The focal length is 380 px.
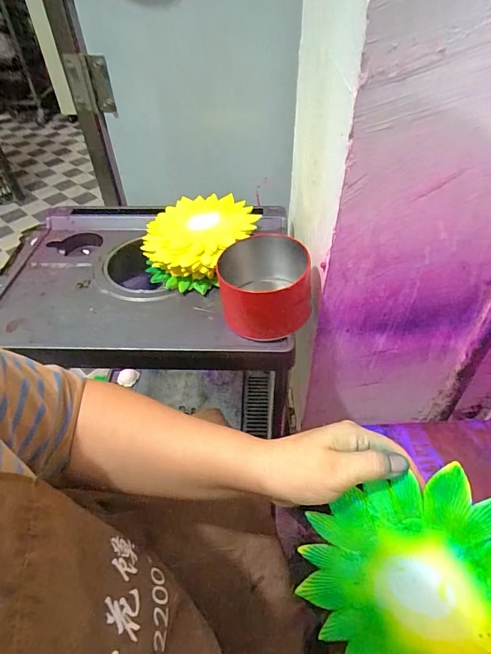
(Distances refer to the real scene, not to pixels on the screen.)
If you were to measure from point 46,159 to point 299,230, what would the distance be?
2.248 m

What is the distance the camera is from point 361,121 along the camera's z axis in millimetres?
383

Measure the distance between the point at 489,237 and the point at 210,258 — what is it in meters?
0.377

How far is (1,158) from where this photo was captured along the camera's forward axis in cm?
187.6

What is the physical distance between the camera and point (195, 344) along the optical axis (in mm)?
540

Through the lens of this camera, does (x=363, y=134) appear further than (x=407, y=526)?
Yes

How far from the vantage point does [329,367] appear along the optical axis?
0.651m

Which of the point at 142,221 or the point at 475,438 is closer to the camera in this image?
the point at 475,438

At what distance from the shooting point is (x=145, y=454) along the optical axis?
31.5cm

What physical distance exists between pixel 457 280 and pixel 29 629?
57.0 cm

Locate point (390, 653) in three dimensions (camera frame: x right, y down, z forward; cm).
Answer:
(10.4, 23.5, 27.6)

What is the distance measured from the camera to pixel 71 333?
1.876 feet

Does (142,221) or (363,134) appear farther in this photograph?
(142,221)

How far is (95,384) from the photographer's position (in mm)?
359

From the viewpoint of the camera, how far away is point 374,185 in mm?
433

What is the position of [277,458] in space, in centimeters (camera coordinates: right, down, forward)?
(2.4, 9.9, 28.8)

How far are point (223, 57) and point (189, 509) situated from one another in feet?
2.711

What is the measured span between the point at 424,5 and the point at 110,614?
1.698 ft

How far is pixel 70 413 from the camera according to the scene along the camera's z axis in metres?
0.329

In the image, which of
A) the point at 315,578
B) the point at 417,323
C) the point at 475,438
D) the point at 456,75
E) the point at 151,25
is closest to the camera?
the point at 315,578

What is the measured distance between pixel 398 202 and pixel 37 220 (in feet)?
6.205

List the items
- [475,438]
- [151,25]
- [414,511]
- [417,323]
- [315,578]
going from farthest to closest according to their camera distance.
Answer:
[151,25], [417,323], [475,438], [315,578], [414,511]

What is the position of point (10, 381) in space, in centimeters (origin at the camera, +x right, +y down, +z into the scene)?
(-17.4, 4.0, 28.5)
